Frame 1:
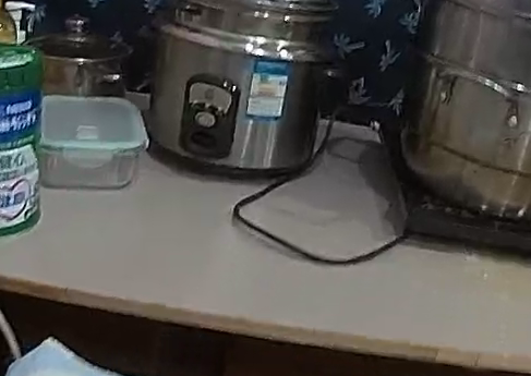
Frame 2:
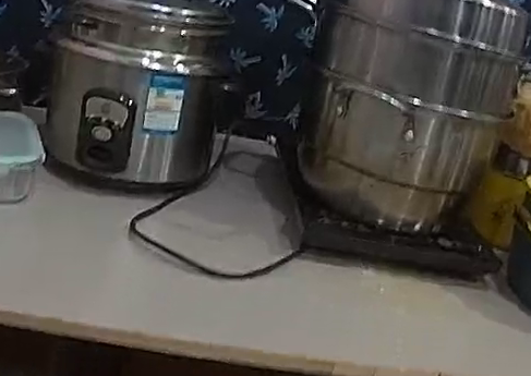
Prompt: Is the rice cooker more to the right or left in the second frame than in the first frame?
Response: left

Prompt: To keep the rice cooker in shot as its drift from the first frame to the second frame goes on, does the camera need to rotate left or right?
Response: left

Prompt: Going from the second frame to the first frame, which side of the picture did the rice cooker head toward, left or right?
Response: right

